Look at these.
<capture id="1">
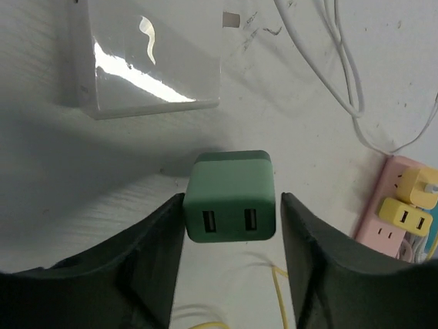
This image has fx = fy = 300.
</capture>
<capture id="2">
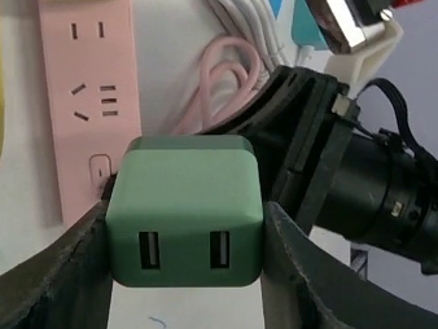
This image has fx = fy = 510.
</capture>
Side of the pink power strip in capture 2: left.
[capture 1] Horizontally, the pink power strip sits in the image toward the right.
